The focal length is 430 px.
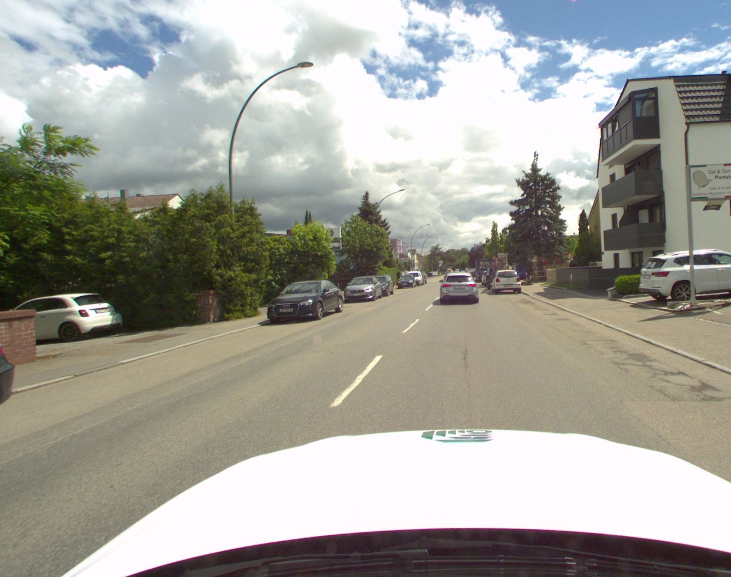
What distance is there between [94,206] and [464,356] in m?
18.5

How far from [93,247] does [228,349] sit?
408 inches

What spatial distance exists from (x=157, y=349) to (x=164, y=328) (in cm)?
614

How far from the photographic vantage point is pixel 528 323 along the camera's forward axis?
1163cm

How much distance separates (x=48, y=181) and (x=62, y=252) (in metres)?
7.28

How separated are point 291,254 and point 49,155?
49.0 ft

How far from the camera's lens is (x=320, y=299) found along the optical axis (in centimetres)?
1626

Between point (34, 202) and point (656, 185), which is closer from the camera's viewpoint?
point (34, 202)

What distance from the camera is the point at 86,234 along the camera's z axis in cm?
1857

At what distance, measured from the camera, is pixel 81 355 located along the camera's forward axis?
11.4 m

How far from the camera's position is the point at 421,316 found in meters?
14.8

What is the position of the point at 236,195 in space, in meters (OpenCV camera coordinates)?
(-5.08, -3.85, 19.19)

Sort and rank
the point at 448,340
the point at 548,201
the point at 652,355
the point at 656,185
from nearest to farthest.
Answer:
the point at 652,355 < the point at 448,340 < the point at 656,185 < the point at 548,201

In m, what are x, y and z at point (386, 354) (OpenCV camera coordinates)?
(0.46, 1.20, 8.13)

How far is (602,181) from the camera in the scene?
2948cm

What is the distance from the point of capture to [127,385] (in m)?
7.55

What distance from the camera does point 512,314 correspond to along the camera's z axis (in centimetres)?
1420

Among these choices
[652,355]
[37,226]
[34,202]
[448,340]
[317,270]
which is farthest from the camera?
[317,270]

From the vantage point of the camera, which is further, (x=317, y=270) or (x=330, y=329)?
(x=317, y=270)

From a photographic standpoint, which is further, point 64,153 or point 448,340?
point 64,153

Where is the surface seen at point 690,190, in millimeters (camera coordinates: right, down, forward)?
(9374, -2768, 10811)

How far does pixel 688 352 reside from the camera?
6.64 metres

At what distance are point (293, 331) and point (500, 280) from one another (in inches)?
637
